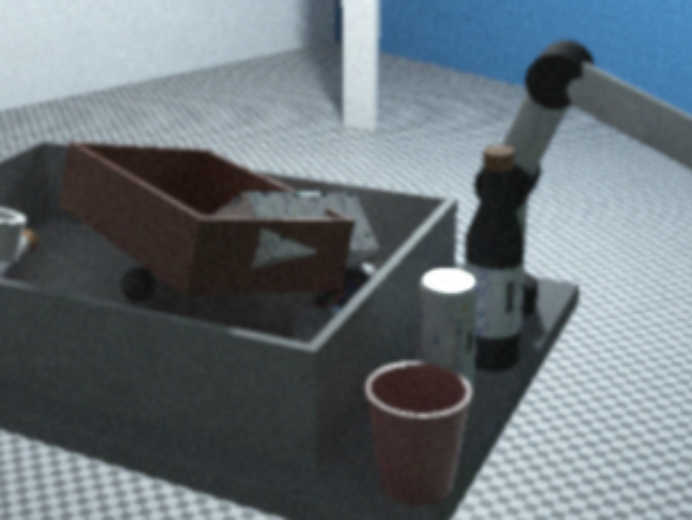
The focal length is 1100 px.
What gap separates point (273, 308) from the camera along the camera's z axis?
128.9 cm

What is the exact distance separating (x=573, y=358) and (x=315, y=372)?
1811 mm

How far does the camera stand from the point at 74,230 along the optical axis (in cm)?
150.4

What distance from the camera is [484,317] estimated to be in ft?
3.742

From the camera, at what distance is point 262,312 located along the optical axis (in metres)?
1.278

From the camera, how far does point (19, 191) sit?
146.1 cm

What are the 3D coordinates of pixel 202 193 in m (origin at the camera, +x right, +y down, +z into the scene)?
(-0.180, -0.083, 1.375)

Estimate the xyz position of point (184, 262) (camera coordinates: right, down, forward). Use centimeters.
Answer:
(-15.6, 0.3, 105.7)

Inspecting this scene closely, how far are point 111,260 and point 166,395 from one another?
0.414m

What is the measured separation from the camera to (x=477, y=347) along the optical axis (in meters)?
1.158

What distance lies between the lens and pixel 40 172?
149.6 centimetres

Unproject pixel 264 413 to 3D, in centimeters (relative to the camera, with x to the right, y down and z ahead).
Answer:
(-7.4, 13.8, 100.2)

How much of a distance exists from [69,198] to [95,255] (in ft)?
0.617

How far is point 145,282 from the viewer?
50.33 inches

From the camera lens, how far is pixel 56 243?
1.460 metres
